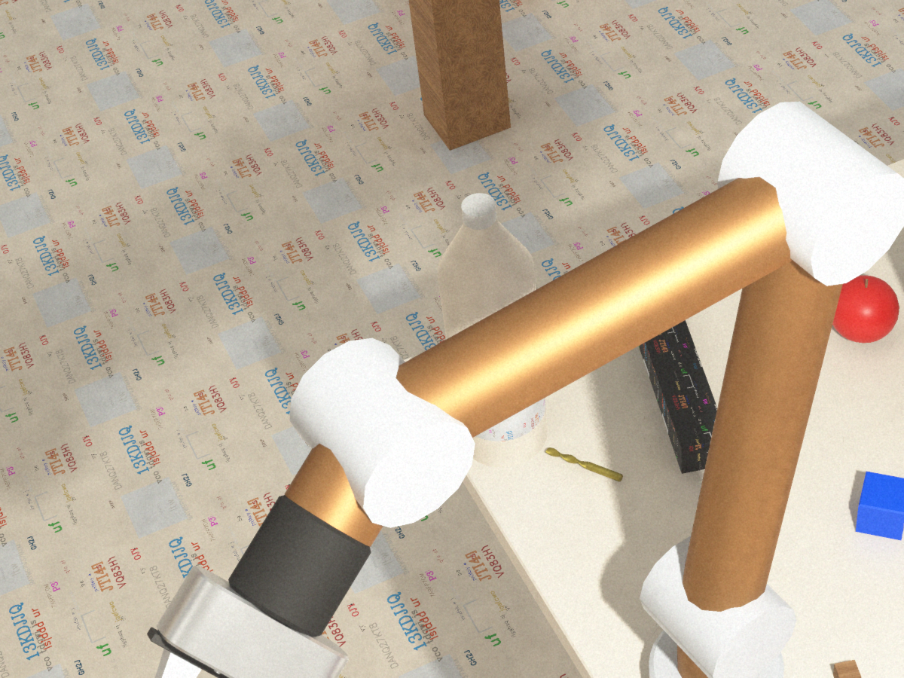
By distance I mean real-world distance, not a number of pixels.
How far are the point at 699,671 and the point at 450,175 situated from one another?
174.5 centimetres

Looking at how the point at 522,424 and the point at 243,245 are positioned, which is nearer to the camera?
the point at 522,424

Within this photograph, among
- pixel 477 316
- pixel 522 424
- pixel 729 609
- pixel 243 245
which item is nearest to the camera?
pixel 729 609

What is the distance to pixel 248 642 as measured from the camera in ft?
4.00

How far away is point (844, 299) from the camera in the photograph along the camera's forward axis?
6.085 ft

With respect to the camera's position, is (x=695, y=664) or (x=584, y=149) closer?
(x=695, y=664)

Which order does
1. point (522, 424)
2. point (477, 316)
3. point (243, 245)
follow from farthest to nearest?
1. point (243, 245)
2. point (522, 424)
3. point (477, 316)

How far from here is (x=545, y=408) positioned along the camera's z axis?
1820mm

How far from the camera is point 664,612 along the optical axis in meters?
1.54

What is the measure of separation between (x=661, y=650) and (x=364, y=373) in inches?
20.30

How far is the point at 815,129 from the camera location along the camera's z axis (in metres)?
1.24

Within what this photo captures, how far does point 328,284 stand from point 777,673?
1.58 metres

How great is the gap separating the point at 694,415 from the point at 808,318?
1.666 ft

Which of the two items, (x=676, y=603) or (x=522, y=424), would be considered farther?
(x=522, y=424)

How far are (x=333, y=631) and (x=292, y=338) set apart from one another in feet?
1.88

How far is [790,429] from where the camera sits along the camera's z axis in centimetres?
136.9

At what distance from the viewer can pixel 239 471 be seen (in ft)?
9.17

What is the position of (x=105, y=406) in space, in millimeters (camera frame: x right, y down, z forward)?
(-544, 106, 2909)

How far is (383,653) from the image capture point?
254.9 cm

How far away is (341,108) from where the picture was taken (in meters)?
3.35

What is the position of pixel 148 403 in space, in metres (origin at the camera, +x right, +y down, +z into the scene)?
(-0.474, 0.101, 2.905)

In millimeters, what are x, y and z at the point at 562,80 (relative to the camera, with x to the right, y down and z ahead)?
(199, -467, 3349)

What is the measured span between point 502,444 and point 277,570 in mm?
605
